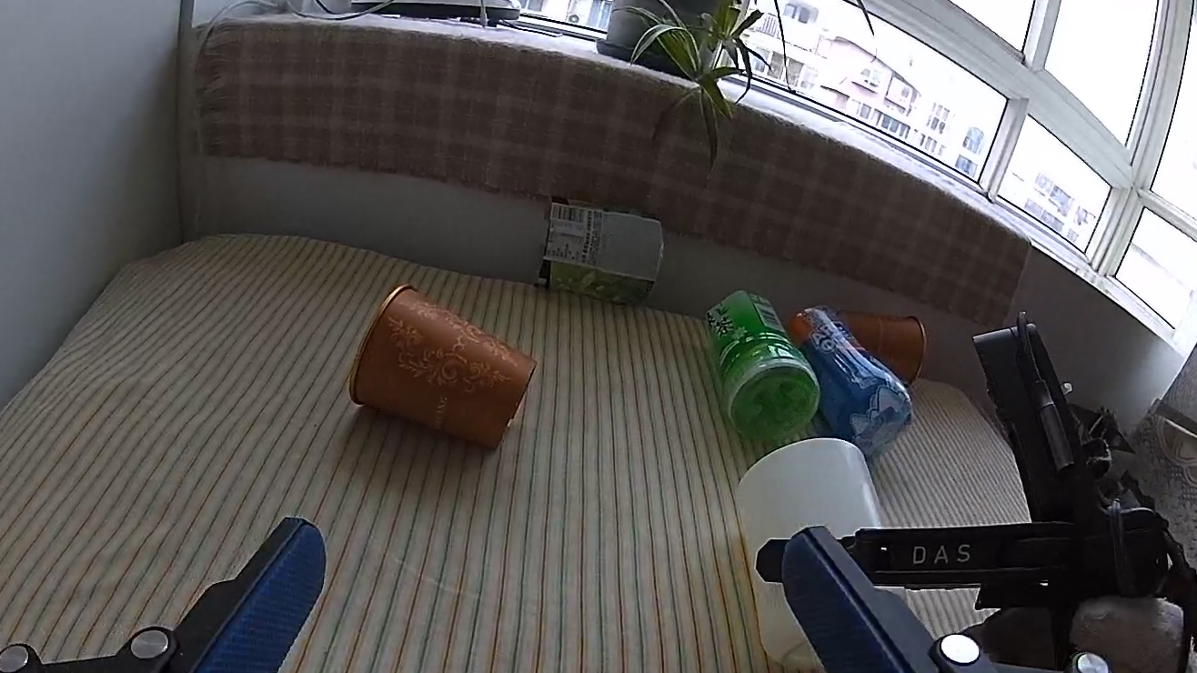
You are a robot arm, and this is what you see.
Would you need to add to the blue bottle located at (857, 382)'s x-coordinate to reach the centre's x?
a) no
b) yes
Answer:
a
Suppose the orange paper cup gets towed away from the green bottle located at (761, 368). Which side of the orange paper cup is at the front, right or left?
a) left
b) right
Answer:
a
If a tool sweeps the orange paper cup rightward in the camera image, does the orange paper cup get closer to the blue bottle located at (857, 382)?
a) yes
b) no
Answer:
a
